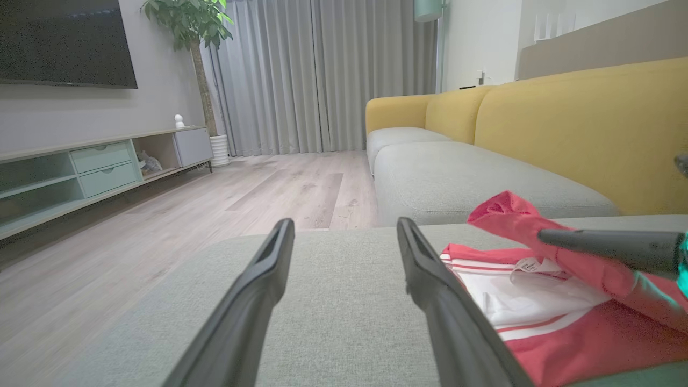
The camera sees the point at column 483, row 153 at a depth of 113.2 cm.
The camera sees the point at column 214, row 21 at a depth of 258.8 cm.
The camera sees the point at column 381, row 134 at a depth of 222.5 cm.
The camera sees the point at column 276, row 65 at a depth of 335.7 cm.
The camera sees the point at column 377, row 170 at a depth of 137.6 cm.
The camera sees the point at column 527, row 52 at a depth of 149.8 cm.
